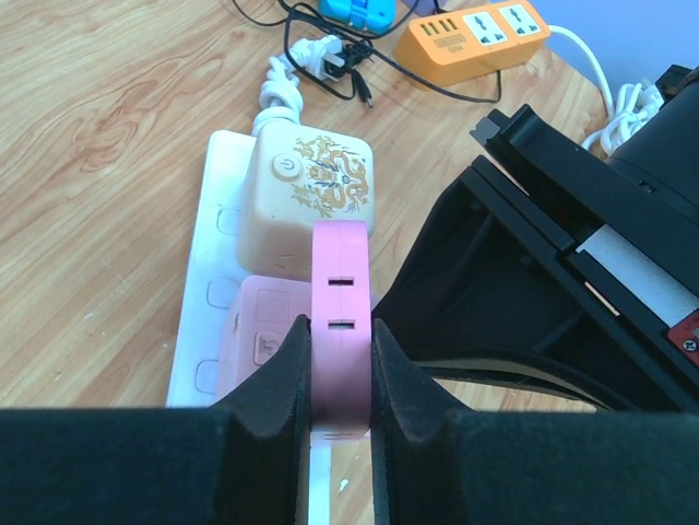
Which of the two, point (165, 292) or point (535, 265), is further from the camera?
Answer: point (165, 292)
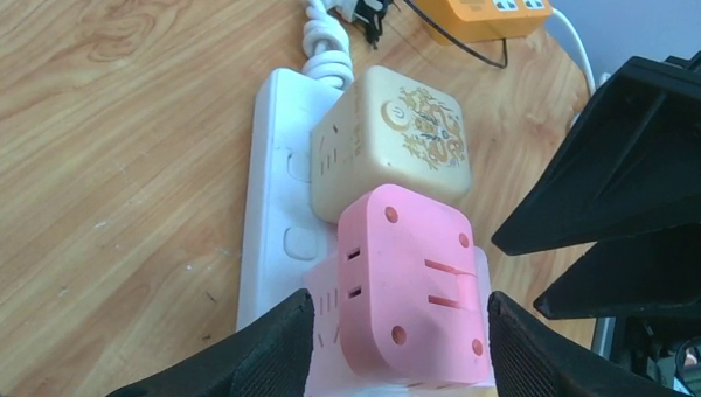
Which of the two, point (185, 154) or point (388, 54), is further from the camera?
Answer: point (388, 54)
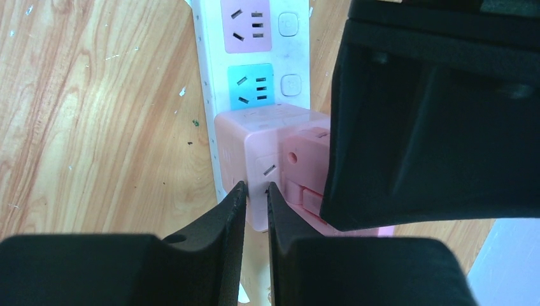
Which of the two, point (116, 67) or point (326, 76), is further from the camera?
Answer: point (326, 76)
